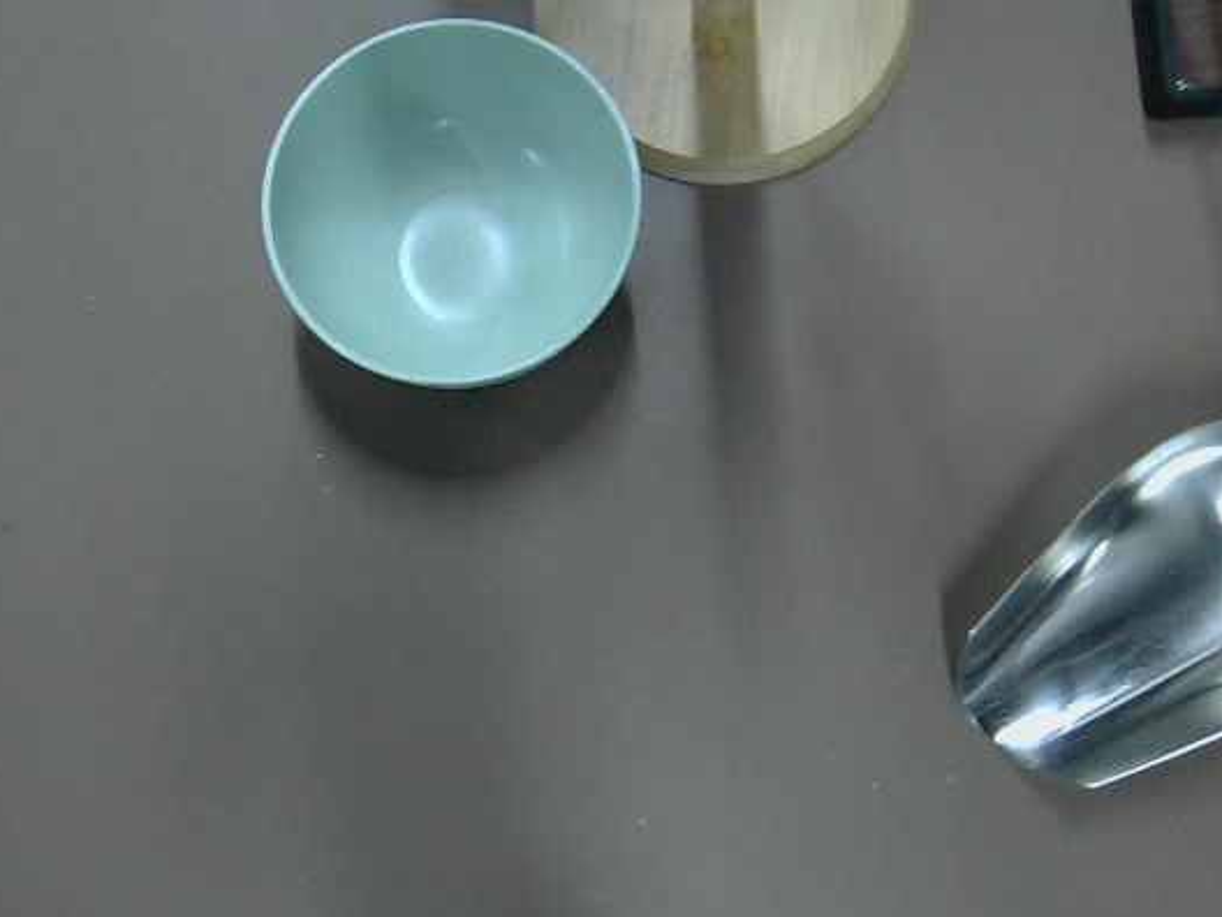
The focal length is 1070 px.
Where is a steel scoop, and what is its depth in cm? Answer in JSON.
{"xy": [1100, 670], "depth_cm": 37.7}
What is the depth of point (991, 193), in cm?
41.8
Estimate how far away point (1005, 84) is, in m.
0.423
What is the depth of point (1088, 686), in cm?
37.8
